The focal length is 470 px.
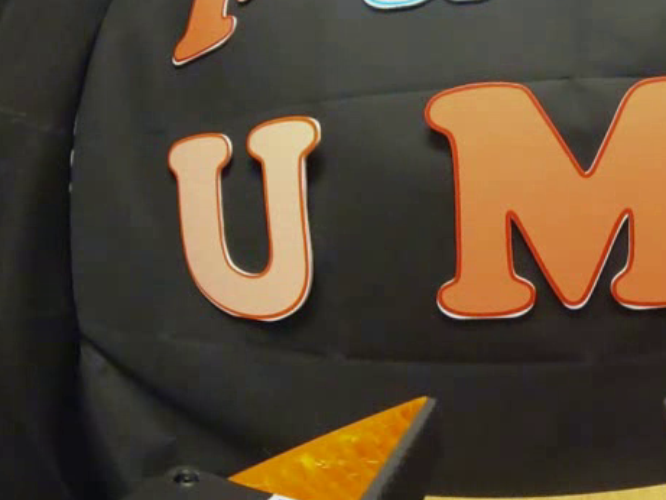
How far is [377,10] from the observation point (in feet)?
1.971

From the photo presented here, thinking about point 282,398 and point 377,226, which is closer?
point 377,226

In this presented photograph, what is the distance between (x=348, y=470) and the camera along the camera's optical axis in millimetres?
111

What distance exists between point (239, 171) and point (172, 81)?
0.281 metres

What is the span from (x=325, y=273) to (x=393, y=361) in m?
0.171

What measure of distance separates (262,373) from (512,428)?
41.5 cm

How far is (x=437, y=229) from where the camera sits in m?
0.588

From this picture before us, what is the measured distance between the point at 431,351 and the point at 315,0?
0.629m

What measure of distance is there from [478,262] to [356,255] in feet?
0.571

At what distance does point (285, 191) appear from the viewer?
687 mm

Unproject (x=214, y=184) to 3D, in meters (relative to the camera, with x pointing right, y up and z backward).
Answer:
(-0.207, 0.114, -0.762)

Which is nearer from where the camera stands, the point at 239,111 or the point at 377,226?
the point at 377,226

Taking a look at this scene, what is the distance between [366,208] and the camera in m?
0.632

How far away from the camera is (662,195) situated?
440mm

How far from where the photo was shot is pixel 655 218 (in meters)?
0.449

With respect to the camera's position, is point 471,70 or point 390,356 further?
point 390,356

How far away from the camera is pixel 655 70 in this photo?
424mm

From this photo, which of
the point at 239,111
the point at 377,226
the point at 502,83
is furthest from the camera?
the point at 239,111

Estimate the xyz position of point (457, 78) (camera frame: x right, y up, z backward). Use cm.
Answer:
(15.0, 25.4, -55.2)

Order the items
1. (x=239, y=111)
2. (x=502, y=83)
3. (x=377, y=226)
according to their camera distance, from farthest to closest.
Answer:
1. (x=239, y=111)
2. (x=377, y=226)
3. (x=502, y=83)

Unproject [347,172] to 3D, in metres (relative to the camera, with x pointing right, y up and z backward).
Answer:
(0.018, 0.120, -0.639)

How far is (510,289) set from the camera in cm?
55.0

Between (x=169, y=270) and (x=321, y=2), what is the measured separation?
1.903ft
